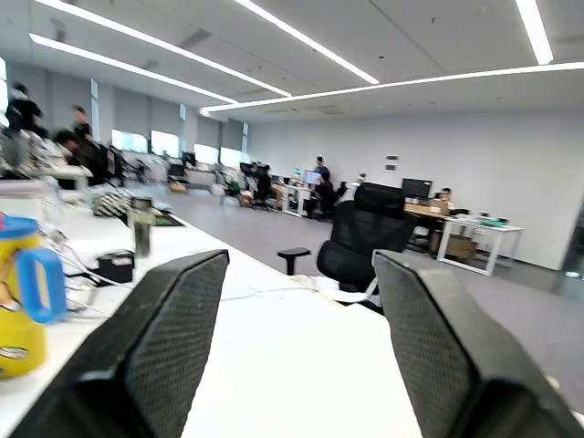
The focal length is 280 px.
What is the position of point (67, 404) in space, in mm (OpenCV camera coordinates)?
(-38, 28, 45)

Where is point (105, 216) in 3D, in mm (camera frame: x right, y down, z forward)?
(-757, -85, 1090)

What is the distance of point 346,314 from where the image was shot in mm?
616

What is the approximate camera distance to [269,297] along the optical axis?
641mm

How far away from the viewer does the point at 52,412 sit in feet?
0.143

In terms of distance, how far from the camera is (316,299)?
66.1 centimetres

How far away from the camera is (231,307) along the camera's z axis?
0.579 meters

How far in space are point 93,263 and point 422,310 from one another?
81.2 centimetres

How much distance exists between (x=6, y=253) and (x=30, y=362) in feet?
0.508

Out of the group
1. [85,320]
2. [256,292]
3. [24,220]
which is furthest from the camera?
[256,292]

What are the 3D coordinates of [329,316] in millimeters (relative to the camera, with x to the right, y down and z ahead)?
(70, 169, 597)

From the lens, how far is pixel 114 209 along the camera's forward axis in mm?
1102

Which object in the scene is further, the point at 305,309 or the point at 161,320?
the point at 305,309

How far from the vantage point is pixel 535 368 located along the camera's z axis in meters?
0.049

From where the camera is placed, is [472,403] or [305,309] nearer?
[472,403]

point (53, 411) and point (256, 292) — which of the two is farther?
point (256, 292)

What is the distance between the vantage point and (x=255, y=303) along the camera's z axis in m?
0.609

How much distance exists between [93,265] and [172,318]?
0.769 meters

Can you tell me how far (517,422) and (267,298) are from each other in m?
0.608

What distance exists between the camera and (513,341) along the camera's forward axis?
0.177 ft

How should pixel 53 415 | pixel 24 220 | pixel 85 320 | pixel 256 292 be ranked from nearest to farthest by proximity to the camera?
pixel 53 415 < pixel 24 220 < pixel 85 320 < pixel 256 292

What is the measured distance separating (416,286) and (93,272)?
2.439 feet

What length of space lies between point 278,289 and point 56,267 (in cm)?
44.3
